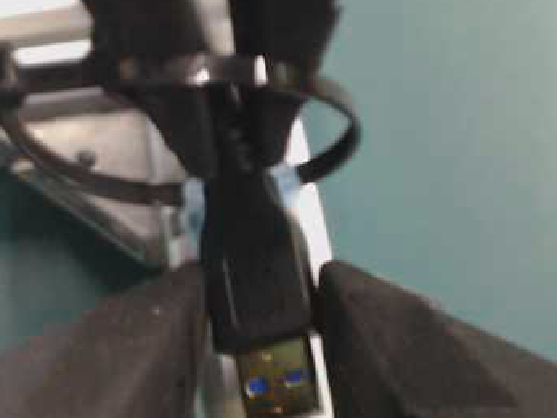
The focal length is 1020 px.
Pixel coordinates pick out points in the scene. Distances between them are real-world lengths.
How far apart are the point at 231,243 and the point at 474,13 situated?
0.389 ft

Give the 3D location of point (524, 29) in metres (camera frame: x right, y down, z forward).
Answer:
(0.057, -0.041, 0.241)

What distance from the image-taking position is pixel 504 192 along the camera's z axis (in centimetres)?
22.5

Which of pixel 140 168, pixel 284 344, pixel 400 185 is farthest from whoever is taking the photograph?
pixel 400 185

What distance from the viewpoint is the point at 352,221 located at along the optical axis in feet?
0.722

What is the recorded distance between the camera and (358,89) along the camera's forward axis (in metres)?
0.233

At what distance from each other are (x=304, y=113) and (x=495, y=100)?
0.141 feet

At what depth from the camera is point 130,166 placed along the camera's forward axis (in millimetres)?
192

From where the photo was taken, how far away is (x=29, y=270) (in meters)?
0.211

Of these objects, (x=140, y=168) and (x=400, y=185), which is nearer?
(x=140, y=168)

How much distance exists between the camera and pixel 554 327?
0.419 ft

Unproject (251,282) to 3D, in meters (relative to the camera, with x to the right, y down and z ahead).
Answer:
(-0.004, 0.010, 0.146)

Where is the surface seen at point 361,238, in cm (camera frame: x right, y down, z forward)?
(1.8, 0.6, 21.9)

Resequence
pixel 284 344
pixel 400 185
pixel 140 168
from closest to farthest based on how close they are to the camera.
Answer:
pixel 284 344 → pixel 140 168 → pixel 400 185

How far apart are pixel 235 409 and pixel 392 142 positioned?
0.256ft

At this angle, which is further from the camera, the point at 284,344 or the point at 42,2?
the point at 42,2

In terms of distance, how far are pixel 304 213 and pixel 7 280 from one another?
67 millimetres

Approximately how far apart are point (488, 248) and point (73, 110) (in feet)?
0.300

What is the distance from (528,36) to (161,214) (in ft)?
0.338

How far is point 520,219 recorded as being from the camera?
0.730ft

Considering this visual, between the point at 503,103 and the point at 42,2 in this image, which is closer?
the point at 42,2

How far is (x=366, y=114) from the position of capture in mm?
230

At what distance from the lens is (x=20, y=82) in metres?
0.143
